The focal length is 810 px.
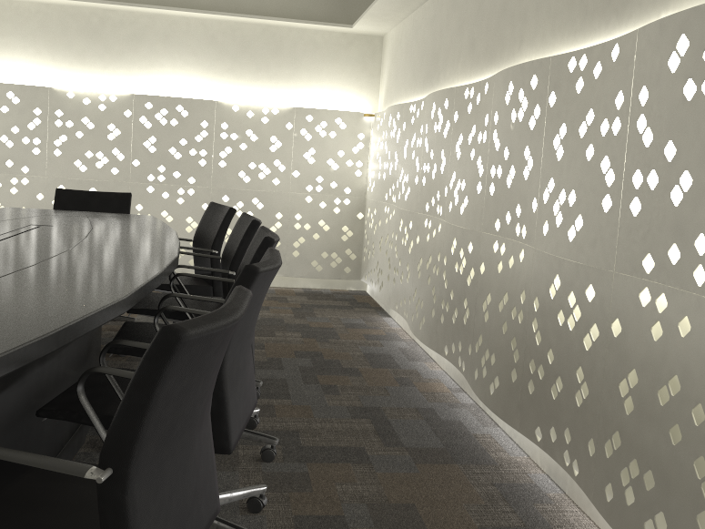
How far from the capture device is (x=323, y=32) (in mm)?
6206

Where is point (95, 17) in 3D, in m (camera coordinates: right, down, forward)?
(-1.91, -1.83, 5.95)

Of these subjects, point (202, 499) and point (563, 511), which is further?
point (563, 511)

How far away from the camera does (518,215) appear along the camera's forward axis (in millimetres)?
3133

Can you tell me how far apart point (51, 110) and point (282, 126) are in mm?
1677

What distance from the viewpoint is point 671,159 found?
1925 mm

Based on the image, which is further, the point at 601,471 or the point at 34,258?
the point at 34,258

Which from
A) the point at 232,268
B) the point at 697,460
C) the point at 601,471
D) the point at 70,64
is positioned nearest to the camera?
the point at 697,460

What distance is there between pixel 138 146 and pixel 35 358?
479 cm

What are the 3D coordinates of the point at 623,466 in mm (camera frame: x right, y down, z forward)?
(696, 518, 2080)

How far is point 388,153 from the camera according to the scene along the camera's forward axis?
5455mm

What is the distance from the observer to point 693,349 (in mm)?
1827

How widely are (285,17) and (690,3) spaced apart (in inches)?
179

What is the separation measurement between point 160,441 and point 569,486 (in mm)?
1727

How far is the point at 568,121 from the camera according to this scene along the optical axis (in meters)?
2.55

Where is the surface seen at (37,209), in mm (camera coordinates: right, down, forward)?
(-1623, -282, 4175)

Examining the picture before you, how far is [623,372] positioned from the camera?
212cm

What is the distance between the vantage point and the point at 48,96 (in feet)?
19.2

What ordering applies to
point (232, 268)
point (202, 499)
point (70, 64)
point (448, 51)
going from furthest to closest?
point (70, 64) > point (448, 51) > point (232, 268) > point (202, 499)

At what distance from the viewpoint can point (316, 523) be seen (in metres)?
2.26

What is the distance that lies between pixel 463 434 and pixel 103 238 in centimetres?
157

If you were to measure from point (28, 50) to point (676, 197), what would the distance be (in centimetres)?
523

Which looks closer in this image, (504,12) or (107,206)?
(504,12)
